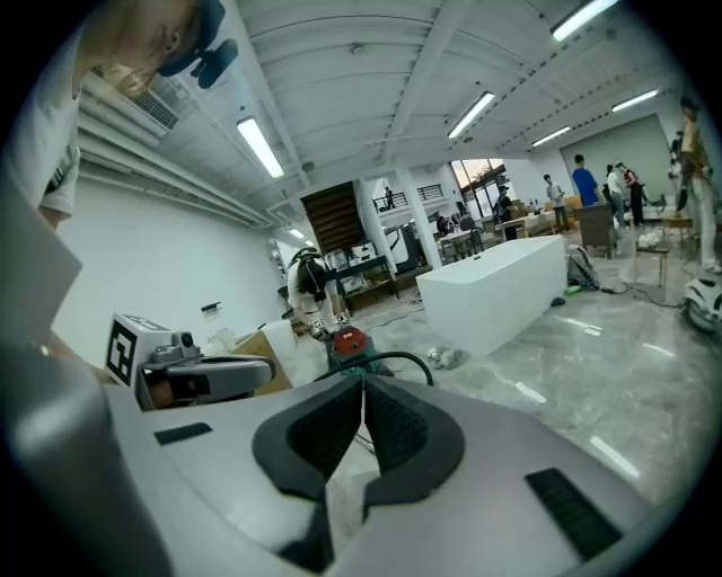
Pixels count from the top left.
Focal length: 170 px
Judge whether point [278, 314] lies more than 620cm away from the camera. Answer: Nope.
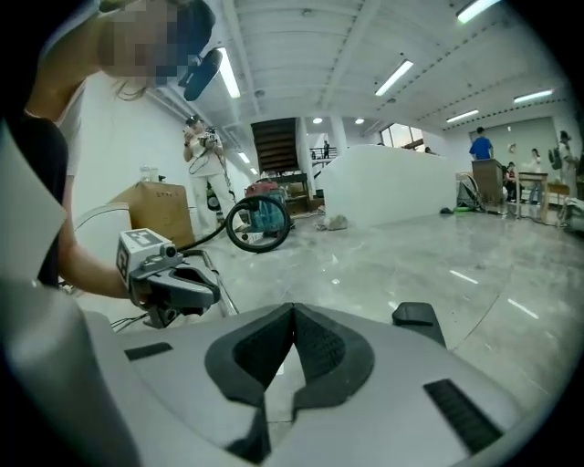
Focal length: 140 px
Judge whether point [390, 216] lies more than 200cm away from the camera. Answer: Nope.
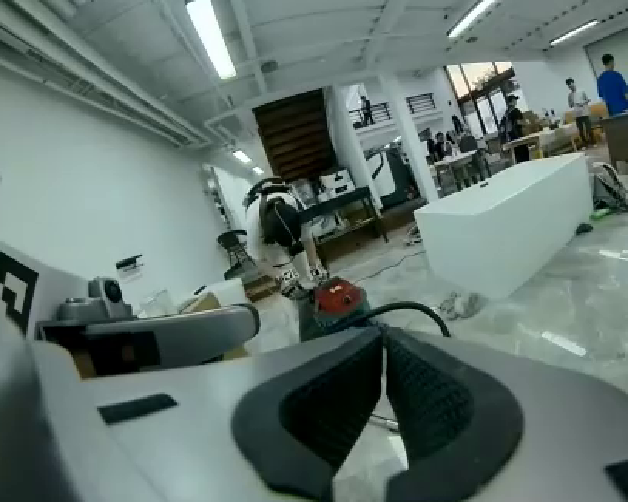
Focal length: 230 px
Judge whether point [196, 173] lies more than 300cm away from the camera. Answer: Yep.
